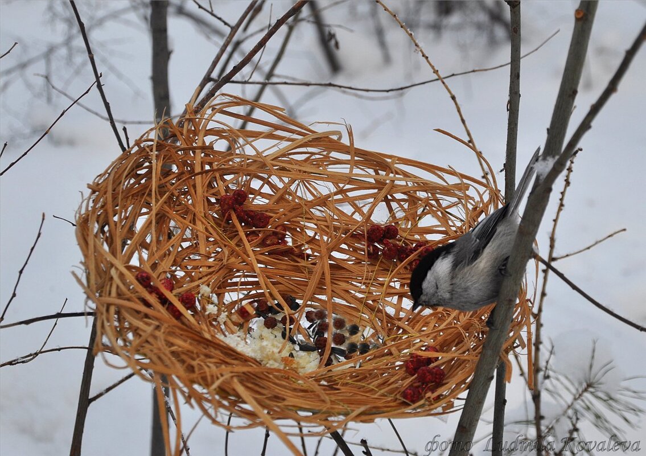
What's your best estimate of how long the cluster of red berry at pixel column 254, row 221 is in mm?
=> about 58 mm
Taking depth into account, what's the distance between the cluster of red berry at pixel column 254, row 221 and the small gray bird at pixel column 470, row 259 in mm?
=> about 141 mm
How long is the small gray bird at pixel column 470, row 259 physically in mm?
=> about 112 mm
